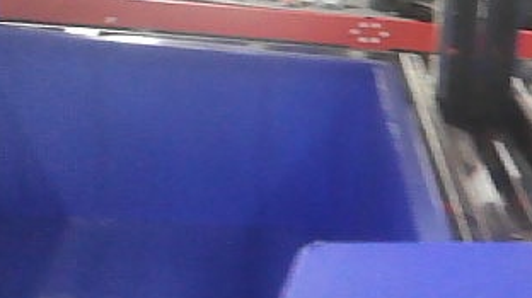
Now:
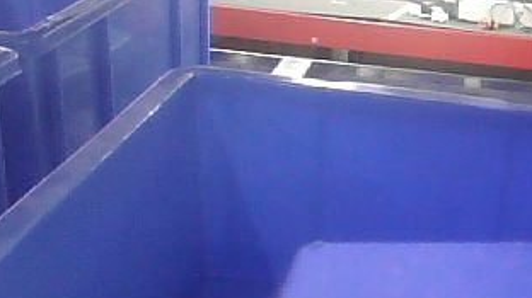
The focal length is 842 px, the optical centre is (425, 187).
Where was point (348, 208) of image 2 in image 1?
[128, 149]
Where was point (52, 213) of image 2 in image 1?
out of view
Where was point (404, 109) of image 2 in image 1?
[171, 59]
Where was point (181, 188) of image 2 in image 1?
out of view
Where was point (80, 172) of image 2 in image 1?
out of view
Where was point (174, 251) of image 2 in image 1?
out of view
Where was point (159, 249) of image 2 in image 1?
out of view
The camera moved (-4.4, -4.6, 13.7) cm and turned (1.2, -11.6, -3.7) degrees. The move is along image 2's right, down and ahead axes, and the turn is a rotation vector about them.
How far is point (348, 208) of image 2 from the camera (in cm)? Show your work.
Match in image 1: (128, 149)
Lens distortion: small
Corrected for the turn = (128, 149) rotated by (-1.2, 11.6, 3.7) degrees = (312, 155)
Disparity in y = 155 - 208 = -53 px
Pixels from centre = 155 - 187 = -32 px
Depth = (focal length × move down - pixels from centre × move ahead) / disparity = (842 × (-4.6) - (-32) × 13.7) / (-53) = (-3873.2 - (-438.4)) / (-53) = -3434.8 / (-53) = 64.8 cm
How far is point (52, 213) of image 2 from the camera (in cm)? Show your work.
Match in image 1: out of view, so can't triangulate
Estimated depth ≈ 41.1 cm
